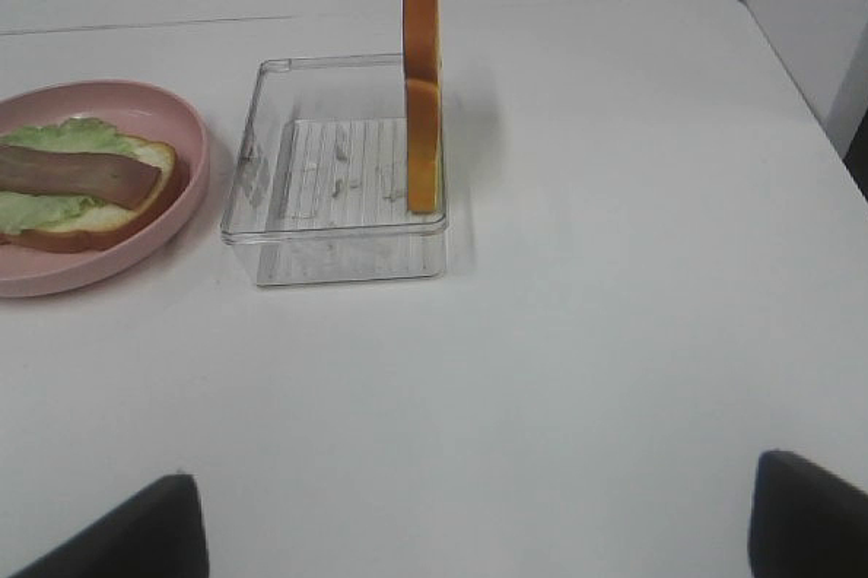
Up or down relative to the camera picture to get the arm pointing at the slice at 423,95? Up
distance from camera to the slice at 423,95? Roughly 42.4 centimetres
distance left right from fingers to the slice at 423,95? Left: 1.8 centimetres
